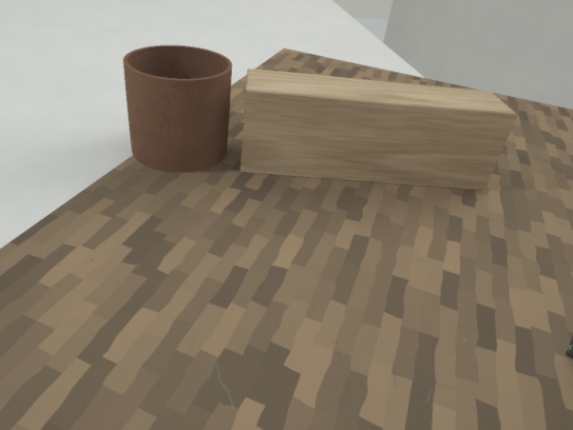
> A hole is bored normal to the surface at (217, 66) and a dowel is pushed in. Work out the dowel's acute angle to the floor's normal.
90°.
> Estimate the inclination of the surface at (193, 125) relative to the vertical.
0°.
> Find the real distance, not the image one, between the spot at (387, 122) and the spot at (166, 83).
14.5 centimetres.
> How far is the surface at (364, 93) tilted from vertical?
90°.
